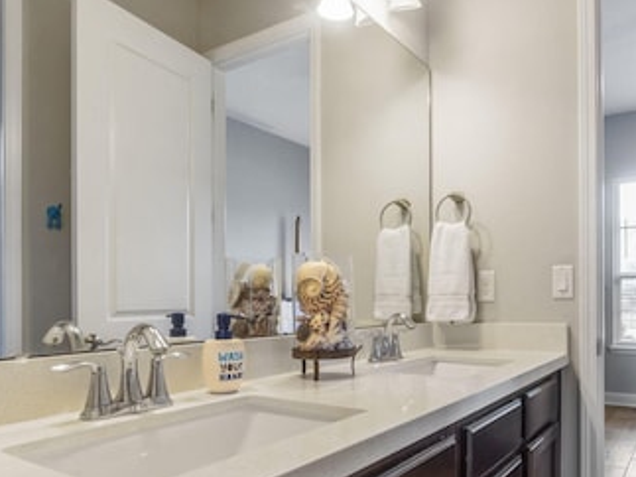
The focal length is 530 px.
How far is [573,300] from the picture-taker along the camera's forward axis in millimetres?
1670

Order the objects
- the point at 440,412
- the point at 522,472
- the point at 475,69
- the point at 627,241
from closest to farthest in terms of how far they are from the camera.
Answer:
the point at 440,412 < the point at 522,472 < the point at 475,69 < the point at 627,241

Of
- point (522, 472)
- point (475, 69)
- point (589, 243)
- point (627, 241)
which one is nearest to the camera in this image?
point (522, 472)

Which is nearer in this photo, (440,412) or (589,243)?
(440,412)

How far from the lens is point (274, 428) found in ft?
3.34

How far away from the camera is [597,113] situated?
1.68 metres

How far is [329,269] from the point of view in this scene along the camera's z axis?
4.64 ft

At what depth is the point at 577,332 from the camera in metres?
1.65

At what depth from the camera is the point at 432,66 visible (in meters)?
2.17

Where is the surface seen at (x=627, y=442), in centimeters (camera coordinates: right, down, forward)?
(208, 137, 312)

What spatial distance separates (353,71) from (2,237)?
1.22 meters

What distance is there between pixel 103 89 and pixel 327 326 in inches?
27.3

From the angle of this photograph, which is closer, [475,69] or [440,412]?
[440,412]

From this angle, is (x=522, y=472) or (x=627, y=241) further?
(x=627, y=241)

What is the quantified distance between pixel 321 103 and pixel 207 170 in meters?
0.55

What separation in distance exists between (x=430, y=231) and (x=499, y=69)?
66 cm

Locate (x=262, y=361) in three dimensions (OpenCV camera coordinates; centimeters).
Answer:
(-13, 31, 135)

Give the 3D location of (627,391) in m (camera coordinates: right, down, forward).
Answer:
(2.78, 1.36, 4.20)

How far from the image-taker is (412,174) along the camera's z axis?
6.70 feet

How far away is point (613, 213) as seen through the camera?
4459mm

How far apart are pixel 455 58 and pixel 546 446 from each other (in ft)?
4.89

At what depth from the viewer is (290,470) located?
61 centimetres

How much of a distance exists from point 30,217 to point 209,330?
431 mm
